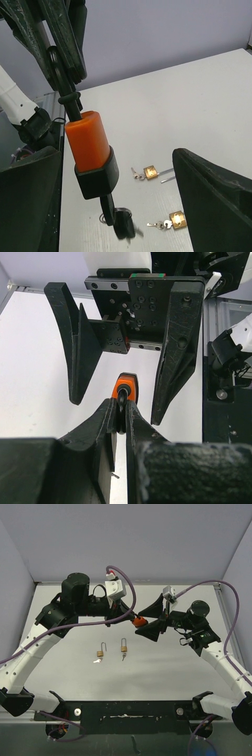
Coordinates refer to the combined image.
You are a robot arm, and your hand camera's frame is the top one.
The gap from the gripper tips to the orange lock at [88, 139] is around 5.0cm.
